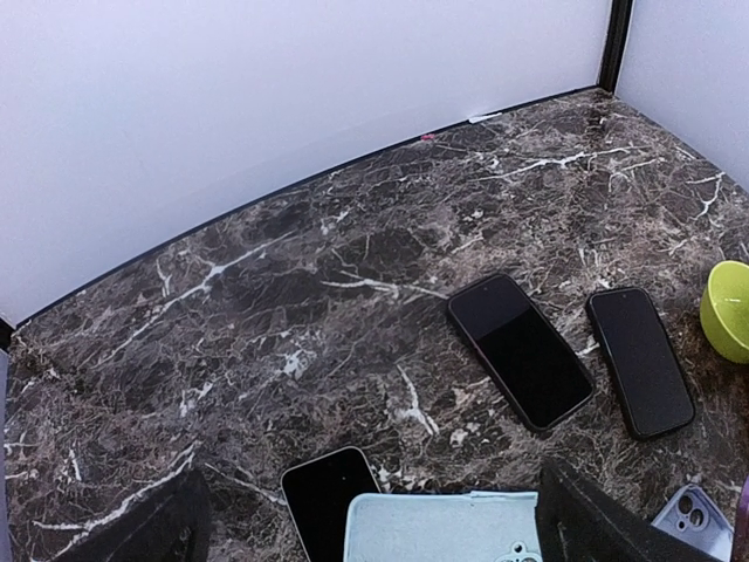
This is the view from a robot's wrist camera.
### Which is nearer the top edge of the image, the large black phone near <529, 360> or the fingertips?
The large black phone near <529, 360> is nearer the top of the image than the fingertips.

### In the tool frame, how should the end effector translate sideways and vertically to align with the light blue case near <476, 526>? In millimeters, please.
The alignment correction needed for the light blue case near <476, 526> in the gripper's frame is 78 millimeters to the right and 175 millimeters down.

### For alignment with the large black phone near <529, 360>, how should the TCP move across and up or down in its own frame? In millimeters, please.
Move the gripper 137 millimeters to the right and 104 millimeters down.

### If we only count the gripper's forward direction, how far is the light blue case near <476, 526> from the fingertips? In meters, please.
Close to 0.093 meters.

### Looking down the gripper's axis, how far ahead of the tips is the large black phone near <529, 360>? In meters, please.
0.206 meters from the fingertips.

